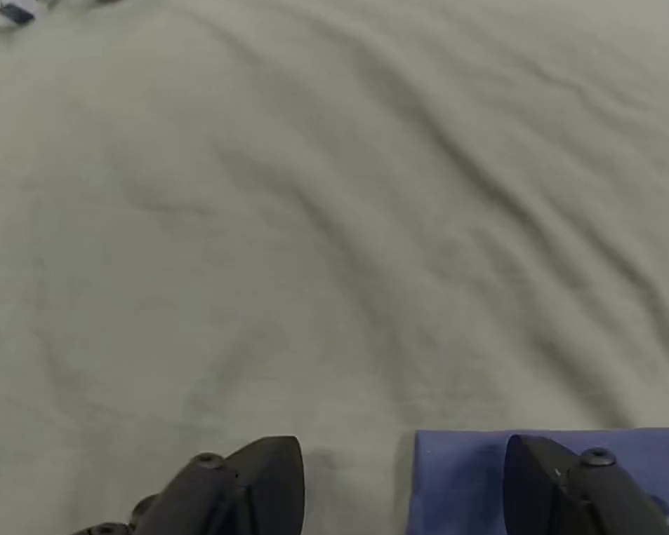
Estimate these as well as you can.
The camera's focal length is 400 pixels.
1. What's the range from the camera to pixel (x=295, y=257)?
About 152 mm.
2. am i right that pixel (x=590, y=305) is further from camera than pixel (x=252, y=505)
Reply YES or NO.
YES.
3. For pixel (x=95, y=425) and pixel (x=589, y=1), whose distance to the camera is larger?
Pixel (x=589, y=1).
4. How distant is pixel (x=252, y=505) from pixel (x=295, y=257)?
About 92 mm.
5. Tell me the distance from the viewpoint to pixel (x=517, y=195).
About 164 mm.
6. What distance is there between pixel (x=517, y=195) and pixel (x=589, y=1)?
About 367 mm.
